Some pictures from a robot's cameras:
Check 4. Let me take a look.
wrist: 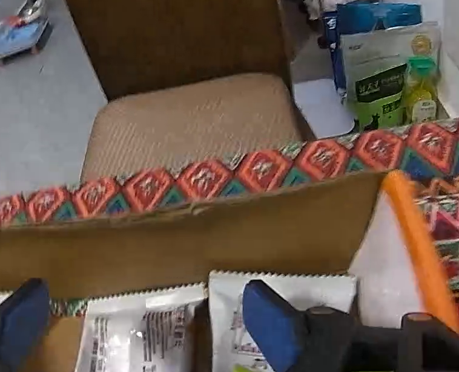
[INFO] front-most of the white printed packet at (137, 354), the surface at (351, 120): the white printed packet at (137, 354)
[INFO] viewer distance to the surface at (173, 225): 0.17 m
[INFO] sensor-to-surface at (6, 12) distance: 2.44 m
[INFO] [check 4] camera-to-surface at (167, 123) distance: 0.77 m
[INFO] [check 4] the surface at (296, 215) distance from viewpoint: 0.17 m
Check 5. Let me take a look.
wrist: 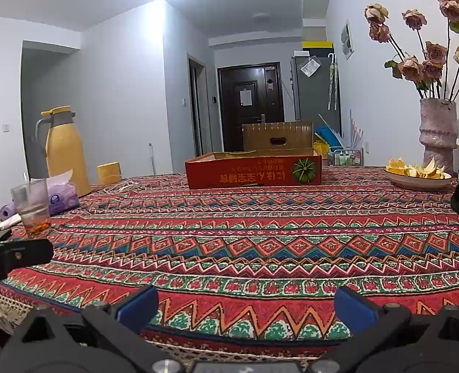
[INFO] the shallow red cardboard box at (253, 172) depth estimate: 0.63 m
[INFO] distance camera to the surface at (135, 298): 0.10 m
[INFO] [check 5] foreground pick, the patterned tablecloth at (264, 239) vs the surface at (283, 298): the surface at (283, 298)
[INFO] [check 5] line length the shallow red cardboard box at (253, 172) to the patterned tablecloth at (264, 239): 0.31 m
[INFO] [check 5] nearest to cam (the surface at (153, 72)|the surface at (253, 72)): the surface at (153, 72)
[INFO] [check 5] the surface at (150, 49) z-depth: 2.89 m
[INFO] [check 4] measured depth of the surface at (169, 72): 0.83 m
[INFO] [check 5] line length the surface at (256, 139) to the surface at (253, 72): 3.80 m
